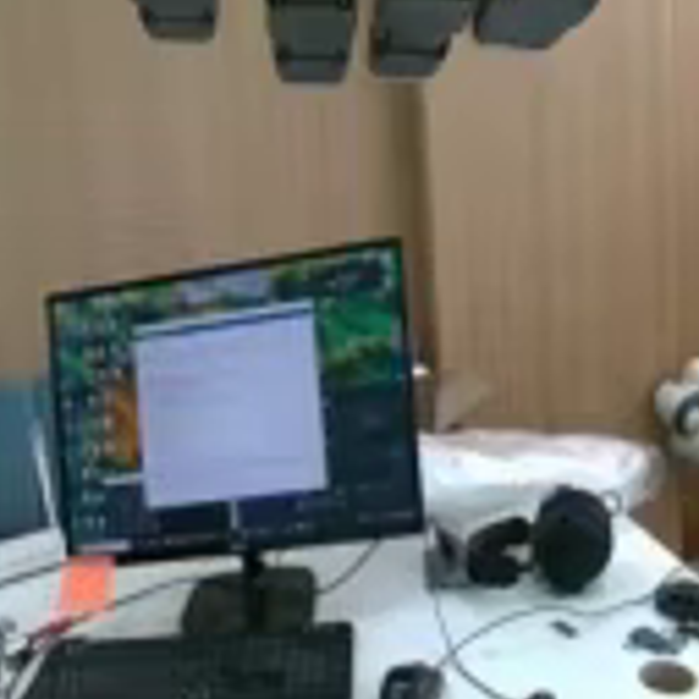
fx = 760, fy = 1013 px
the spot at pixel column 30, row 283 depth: 9 feet
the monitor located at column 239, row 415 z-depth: 4 feet
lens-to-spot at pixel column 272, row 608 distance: 4 feet
